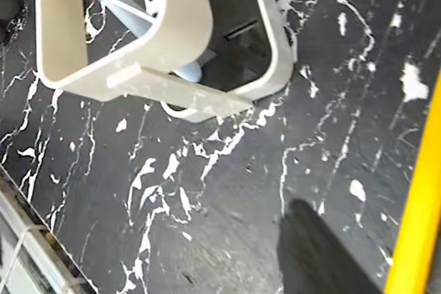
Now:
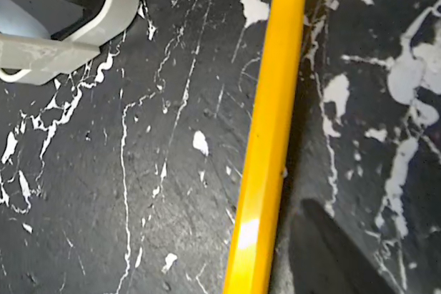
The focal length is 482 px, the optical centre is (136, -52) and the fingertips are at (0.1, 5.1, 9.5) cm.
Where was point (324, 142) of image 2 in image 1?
out of view
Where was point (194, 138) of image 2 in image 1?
[351, 185]
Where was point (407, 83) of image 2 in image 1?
out of view
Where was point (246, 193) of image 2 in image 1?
[405, 239]
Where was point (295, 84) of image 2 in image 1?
out of view
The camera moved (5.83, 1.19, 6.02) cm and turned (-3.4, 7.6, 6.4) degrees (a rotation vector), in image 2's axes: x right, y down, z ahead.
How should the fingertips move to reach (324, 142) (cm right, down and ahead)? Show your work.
Match in image 1: out of view, so can't triangulate
Estimated depth ≈ 15.7 cm
Right of the camera ≈ 6.1 cm
Down from the camera ≈ 5.9 cm
From the fingertips = (right, down, depth) − fingertips = (6.1, 5.9, 15.7) − (0.1, 5.1, 9.5) = (6.0, 0.8, 6.2) cm
Is that point where the fingertips would close? no
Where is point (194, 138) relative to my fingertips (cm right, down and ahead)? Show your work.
Match in image 1: (351, 185)
Lens distortion: small
With the camera's turn undone = (351, 185) rotated by (3.4, -7.6, -6.4) degrees = (295, 120)
Disparity in x = 295 − 194 = 101 px
Pixels from centre = 295 − 136 = 159 px
Depth = (focal length × move right − pixels from centre × move ahead) ÷ disparity = (482 × 5.83 − 159 × 6.02) ÷ 101 = (2810.06 − 957.18) ÷ 101 = 1852.88 ÷ 101 = 18.3 cm
Right of the camera ≈ 2.2 cm
Down from the camera ≈ 6.7 cm
From the fingertips = (right, down, depth) − fingertips = (2.2, 6.7, 18.3) − (0.1, 5.1, 9.5) = (2.1, 1.6, 8.8) cm
Is that point where the fingertips would close? no
